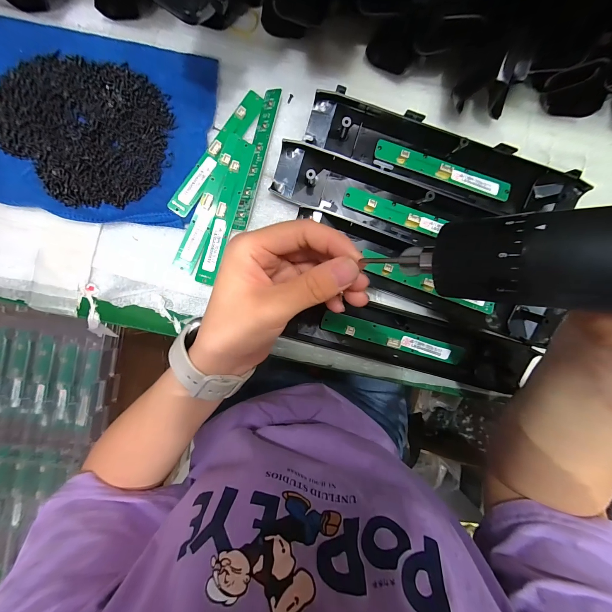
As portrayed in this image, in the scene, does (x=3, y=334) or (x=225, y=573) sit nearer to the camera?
(x=225, y=573)

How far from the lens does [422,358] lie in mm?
273

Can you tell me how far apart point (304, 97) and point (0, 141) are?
274 mm

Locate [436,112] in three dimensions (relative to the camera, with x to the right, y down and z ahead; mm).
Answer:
(132, -195, 282)

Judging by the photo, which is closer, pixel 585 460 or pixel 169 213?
pixel 585 460

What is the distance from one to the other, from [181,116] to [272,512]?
344 millimetres

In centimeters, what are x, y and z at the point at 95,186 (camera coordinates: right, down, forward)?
(-18.6, -10.6, 24.6)

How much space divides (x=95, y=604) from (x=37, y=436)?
44.0 cm

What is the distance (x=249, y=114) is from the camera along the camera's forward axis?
0.268 meters

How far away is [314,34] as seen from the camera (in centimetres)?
27.3

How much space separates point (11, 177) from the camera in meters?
0.243

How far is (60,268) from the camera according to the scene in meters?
0.257

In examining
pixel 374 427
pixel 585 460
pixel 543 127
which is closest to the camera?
pixel 585 460

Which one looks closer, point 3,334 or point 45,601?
point 45,601

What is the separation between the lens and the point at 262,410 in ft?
1.218

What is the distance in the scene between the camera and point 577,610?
16.7cm

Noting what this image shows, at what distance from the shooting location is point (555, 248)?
0.090m

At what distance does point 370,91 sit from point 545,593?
41.4cm

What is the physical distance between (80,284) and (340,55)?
0.334 metres

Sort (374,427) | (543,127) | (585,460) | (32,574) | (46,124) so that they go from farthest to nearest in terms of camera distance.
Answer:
(374,427), (543,127), (46,124), (32,574), (585,460)

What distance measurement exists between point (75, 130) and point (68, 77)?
0.047 metres

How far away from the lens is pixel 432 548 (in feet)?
0.638

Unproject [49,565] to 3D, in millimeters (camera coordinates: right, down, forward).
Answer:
(-179, 181, 195)
